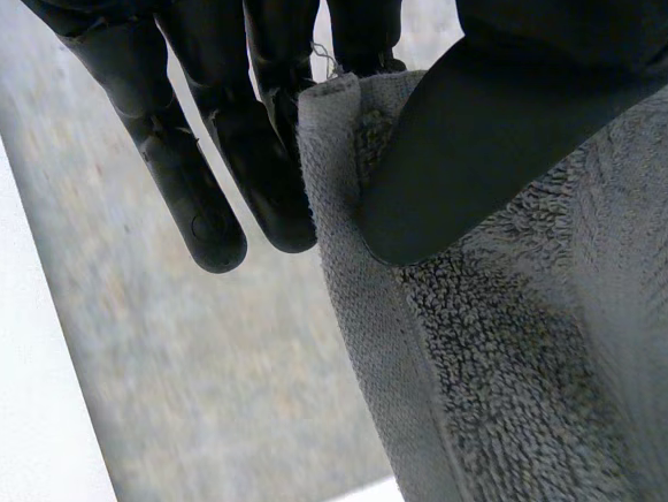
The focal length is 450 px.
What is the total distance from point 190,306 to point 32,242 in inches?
9.14

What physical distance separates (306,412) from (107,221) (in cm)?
39.8

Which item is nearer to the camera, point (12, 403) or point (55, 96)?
point (12, 403)

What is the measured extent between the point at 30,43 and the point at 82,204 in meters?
0.242

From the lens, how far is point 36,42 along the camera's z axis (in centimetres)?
65.7

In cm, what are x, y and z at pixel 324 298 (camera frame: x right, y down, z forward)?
(-1.3, 7.1, 67.2)

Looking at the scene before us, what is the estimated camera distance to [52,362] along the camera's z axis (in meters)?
0.586

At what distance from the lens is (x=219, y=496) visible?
25.19 inches

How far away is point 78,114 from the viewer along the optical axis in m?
0.658

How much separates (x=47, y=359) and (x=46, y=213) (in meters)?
0.208

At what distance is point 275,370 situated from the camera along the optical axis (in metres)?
0.657

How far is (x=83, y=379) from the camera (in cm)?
63.7

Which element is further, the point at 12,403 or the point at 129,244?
the point at 129,244

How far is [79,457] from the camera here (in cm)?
57.3

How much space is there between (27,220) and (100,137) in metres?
0.154

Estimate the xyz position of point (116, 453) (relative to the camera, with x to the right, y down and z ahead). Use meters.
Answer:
(-0.306, 0.284, 0.634)

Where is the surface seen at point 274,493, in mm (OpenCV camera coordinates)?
(-86, 350, 645)

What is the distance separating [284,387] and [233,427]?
0.091 meters

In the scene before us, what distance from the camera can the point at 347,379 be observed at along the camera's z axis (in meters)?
0.664

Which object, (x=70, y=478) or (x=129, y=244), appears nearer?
(x=70, y=478)

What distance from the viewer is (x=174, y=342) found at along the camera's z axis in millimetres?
650
